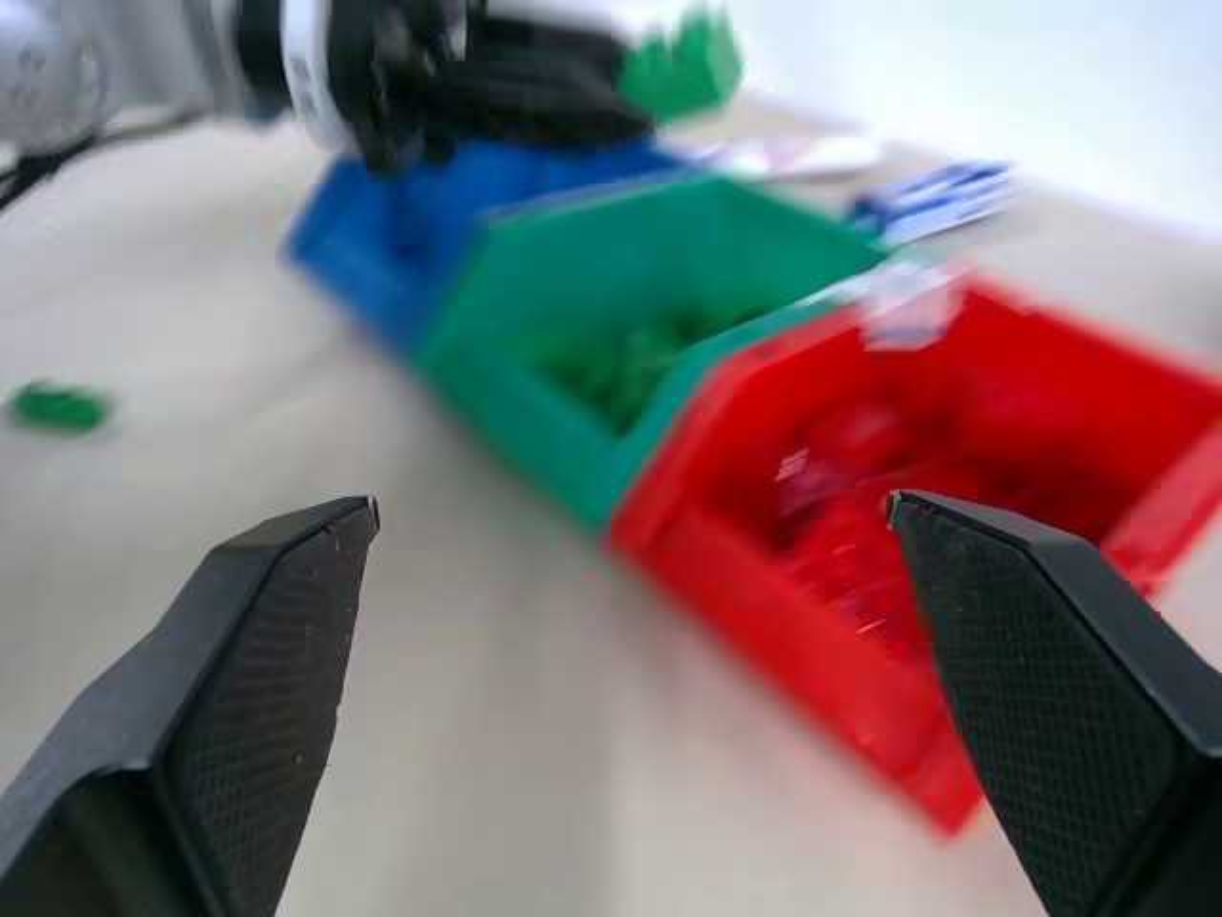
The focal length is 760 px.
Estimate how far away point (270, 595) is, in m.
0.070
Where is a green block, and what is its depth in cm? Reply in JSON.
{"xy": [684, 75], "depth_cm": 23.0}
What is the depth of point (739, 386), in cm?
22.8
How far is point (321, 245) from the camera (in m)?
0.357
